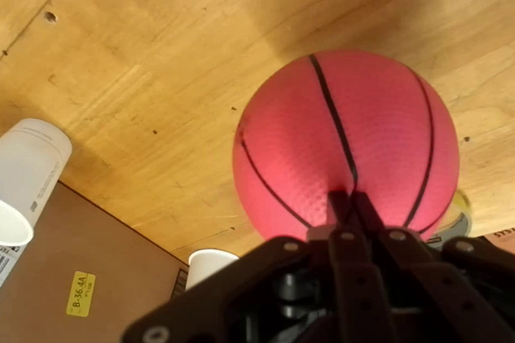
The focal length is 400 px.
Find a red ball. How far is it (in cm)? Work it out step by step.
Location: (346, 129)
Endpoints: (234, 146), (457, 143)
Apparent size = sqrt((457 - 234)^2 + (146 - 143)^2) = 223 px
Actual size: about 10.1 cm
Depth = focal length * actual size / apparent size = 400 * 10.1 / 223 = 18.1 cm
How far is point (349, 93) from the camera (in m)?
0.173
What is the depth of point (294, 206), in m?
0.169
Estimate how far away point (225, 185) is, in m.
0.453
